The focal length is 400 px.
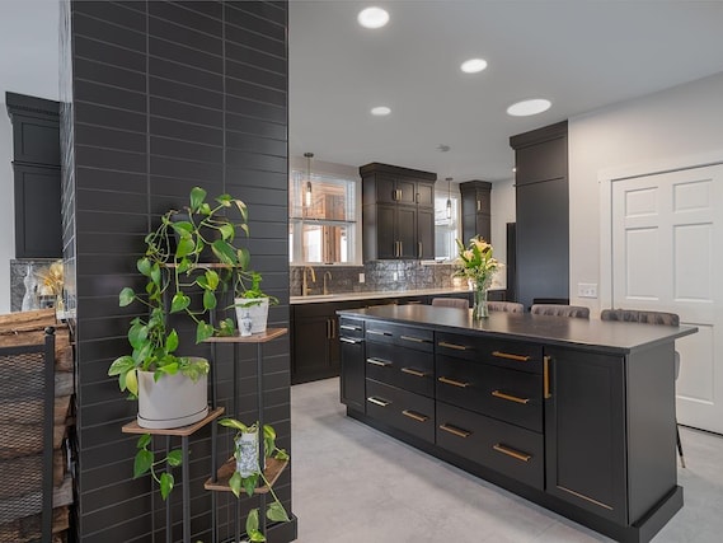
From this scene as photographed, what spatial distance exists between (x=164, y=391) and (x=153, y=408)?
7cm

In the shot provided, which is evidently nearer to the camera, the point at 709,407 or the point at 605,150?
the point at 709,407

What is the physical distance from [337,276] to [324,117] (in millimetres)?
2361

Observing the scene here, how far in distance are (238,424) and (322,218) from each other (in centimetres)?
439

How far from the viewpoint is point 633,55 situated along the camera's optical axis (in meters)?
2.84

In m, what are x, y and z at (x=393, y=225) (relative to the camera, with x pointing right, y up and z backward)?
(0.47, 0.67, -5.88)

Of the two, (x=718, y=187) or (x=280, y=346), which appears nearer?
(x=280, y=346)

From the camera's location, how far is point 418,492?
2321 mm

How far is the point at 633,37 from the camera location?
2620 mm

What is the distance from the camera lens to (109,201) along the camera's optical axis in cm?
148

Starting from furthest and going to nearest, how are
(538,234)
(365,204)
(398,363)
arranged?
(365,204), (538,234), (398,363)

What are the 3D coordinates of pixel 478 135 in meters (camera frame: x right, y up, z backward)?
(1.34, 1.55, -4.59)

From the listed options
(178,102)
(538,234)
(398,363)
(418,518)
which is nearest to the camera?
(178,102)

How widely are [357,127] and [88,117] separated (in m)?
3.11

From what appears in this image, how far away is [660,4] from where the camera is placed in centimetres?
230

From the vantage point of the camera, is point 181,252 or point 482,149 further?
point 482,149

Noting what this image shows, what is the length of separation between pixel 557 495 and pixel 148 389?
1982 millimetres

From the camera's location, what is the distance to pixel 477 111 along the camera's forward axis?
386 centimetres

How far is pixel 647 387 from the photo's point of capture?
1.95m

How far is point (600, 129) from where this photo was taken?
3.84 m

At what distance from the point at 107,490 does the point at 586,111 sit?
459 cm

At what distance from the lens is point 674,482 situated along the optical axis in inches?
84.4

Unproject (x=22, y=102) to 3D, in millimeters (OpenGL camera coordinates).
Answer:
(-2432, 1212, -2894)
